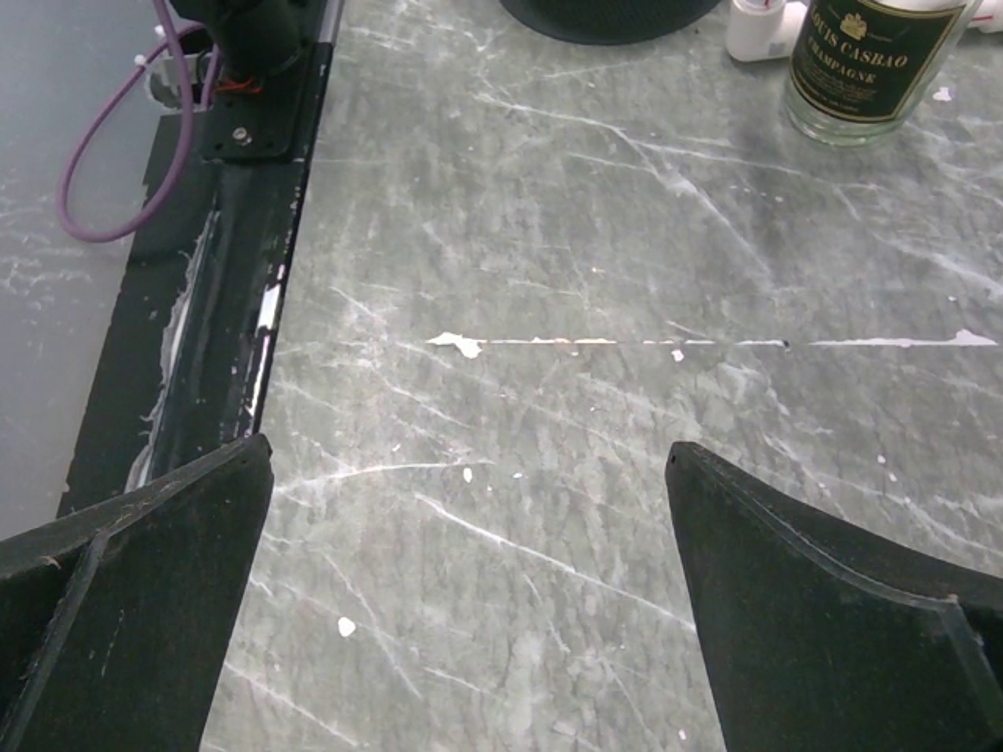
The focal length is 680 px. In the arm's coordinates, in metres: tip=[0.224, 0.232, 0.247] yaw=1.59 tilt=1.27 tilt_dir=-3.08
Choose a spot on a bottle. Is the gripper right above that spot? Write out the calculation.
Bottle: at (872, 47)
Where the gripper would land: (537, 575)
Offset right in the image: about 0.194 m
Offset up in the image: about 0.263 m
Image right, in the arm's axes = (cos(yaw), sin(yaw)) = (cos(1.59), sin(1.59)) = (-0.019, 1.000)
Image up, in the arm's axes = (-sin(yaw), cos(yaw)) = (-1.000, -0.019)
Move = offset right * image right + offset up * image up = 0.194 * (-0.019, 1.000) + 0.263 * (-1.000, -0.019) = (-0.267, 0.189) m
Goal = tip + move = (0.224, 0.232) + (-0.267, 0.189) = (-0.043, 0.421) m
Distance to move = sqrt((-0.267)^2 + 0.189^2) = 0.327 m
Lined up (within 0.02 m)? 0.327 >= 0.02, so no
